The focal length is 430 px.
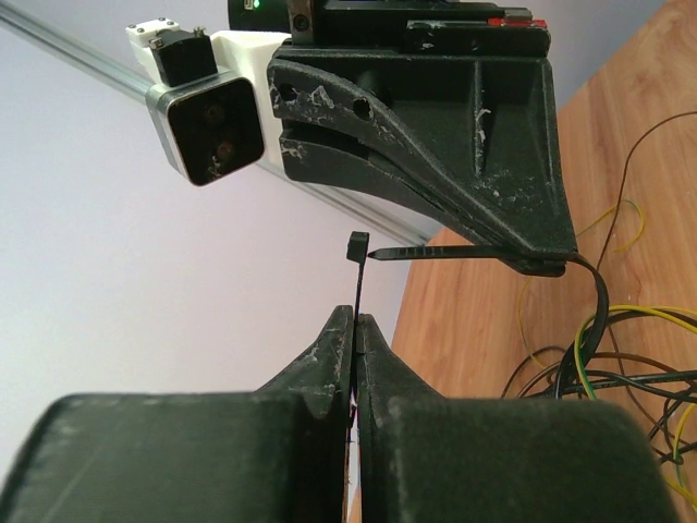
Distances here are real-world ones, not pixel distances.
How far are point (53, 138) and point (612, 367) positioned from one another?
0.869m

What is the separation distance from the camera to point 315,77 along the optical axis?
0.151 metres

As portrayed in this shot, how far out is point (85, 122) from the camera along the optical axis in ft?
2.506

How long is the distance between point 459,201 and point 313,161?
0.236 ft

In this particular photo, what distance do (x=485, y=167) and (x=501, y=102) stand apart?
37 mm

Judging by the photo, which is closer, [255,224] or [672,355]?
[672,355]

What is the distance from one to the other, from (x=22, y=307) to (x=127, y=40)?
0.527 metres

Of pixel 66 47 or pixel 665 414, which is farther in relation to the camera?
pixel 66 47

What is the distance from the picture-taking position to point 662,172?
0.352 metres

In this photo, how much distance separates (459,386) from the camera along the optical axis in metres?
0.483

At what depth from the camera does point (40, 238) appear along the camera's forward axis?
0.627m

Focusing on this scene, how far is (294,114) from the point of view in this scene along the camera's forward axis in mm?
165

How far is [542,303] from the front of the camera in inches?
16.41

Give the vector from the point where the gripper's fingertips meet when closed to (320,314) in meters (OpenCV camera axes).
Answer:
(-0.060, 0.068, 0.605)

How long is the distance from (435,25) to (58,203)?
0.718 meters

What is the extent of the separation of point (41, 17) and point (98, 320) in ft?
2.111

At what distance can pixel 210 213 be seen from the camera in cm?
77.1

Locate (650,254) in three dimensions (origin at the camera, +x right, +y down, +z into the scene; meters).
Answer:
(0.227, -0.009, 0.323)

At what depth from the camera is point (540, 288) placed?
0.431 meters

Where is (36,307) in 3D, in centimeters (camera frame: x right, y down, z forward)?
(-43.8, 5.8, 57.7)

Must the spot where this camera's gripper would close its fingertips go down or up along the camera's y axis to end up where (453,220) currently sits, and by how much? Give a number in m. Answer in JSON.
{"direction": "up", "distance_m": 0.033}

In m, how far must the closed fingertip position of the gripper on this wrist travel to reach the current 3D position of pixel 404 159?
0.057

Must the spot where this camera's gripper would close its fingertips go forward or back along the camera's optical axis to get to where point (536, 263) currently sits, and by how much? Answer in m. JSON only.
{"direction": "back", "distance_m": 0.031}

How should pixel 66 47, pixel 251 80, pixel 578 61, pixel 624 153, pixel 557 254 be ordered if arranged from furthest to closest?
pixel 66 47 > pixel 578 61 > pixel 624 153 > pixel 251 80 > pixel 557 254

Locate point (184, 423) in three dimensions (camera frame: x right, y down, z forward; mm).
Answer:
(-13, 12, 33)

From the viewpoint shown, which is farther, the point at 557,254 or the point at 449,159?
the point at 449,159

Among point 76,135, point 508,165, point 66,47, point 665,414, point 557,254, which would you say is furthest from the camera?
point 66,47
